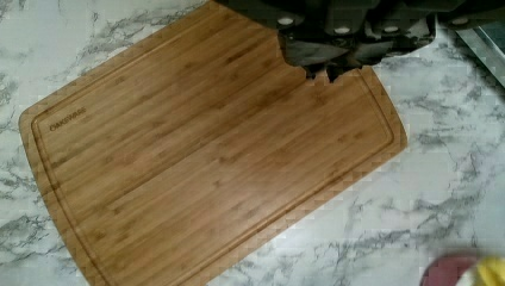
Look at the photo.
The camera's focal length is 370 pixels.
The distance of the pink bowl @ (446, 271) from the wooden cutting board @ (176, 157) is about 33 cm.
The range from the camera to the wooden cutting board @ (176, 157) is 44 cm.
